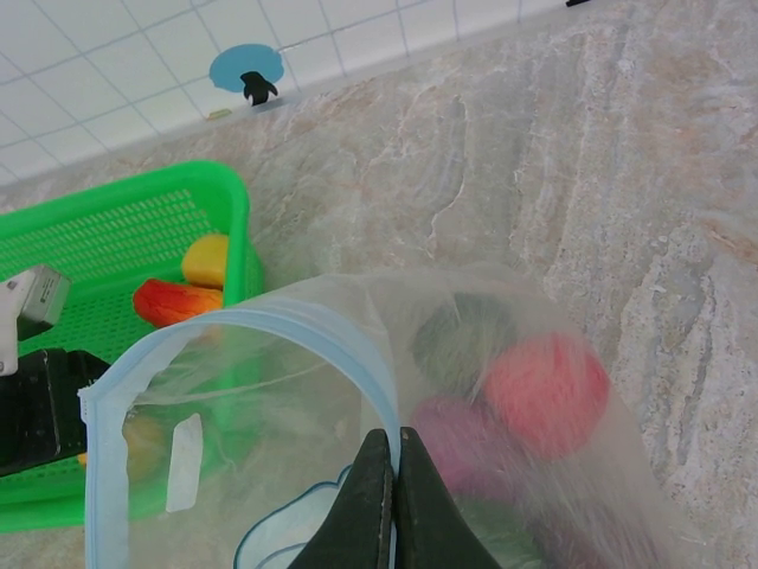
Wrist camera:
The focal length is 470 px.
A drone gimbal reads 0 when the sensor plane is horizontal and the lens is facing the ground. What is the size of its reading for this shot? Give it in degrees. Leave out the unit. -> 32
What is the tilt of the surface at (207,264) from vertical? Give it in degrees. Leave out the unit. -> 77
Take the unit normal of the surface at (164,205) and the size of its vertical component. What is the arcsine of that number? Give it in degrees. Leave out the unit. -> 6
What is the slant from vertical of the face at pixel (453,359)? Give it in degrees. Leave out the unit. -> 79
